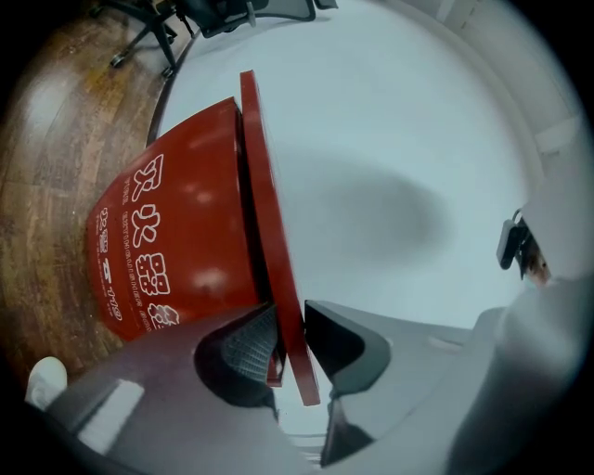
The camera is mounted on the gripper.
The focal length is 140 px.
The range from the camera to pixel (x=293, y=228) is 31.5 centimetres.
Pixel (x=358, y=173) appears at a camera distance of 29.1 centimetres.
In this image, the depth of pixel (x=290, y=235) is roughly 31.6 centimetres.
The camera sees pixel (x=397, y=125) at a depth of 26.6 centimetres.
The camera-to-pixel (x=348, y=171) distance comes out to 29.4 centimetres.
